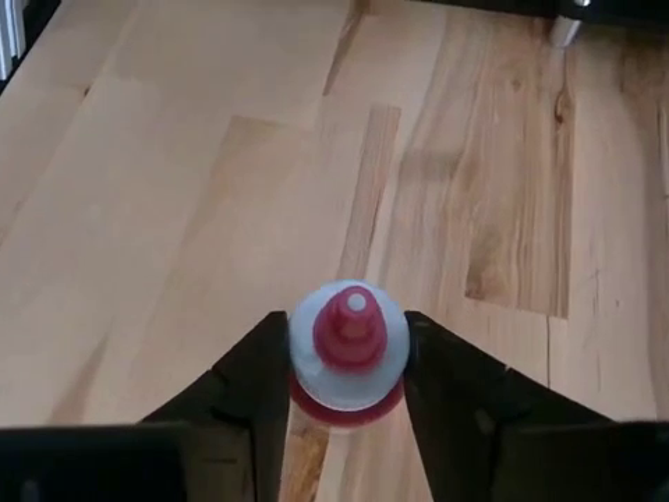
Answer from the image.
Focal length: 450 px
Camera-to-wooden table at (187, 209) range in centimeters?
Answer: 21.6
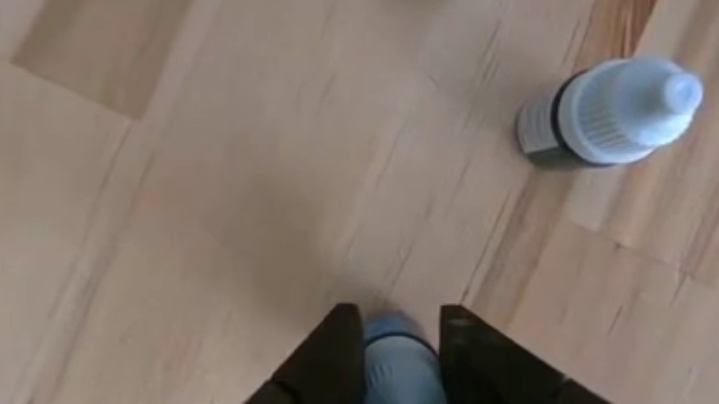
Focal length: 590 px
Camera-to-spot at pixel (264, 289) range in centimeters?
Answer: 13.2
